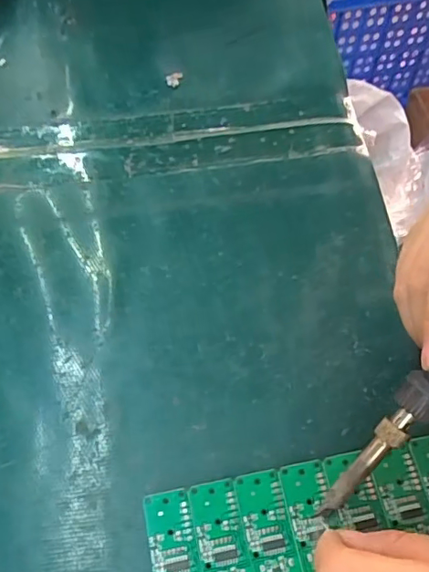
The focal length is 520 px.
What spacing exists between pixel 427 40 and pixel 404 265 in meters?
0.97

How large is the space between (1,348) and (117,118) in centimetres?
17.1

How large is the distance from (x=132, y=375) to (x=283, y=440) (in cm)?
8.6

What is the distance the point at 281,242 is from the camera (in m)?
0.31

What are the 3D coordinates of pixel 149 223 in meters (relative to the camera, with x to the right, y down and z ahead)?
(-0.039, -0.035, 0.320)

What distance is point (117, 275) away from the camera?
304mm

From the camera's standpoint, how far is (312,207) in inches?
12.88

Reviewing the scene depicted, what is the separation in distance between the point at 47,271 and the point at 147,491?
13.8 centimetres

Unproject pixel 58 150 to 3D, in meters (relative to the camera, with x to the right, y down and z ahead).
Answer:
(-0.098, -0.083, 0.348)

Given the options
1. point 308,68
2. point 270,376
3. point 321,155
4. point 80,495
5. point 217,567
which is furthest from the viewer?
point 308,68

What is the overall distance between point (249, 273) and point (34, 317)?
0.12m

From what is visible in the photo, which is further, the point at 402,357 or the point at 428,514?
the point at 402,357

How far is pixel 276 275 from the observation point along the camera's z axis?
301mm

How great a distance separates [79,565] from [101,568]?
1.0cm

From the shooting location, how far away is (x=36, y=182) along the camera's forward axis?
33.3 cm

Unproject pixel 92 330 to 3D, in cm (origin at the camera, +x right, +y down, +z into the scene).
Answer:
(-6.6, 2.6, 28.6)

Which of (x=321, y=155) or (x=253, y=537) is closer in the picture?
(x=253, y=537)

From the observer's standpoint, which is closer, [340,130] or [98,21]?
[340,130]

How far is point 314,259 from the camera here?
1.008 ft

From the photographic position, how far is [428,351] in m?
0.20

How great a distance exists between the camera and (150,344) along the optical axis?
28.2 centimetres

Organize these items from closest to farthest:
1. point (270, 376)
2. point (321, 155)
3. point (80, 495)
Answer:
point (80, 495) → point (270, 376) → point (321, 155)

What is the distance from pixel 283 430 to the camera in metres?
0.26
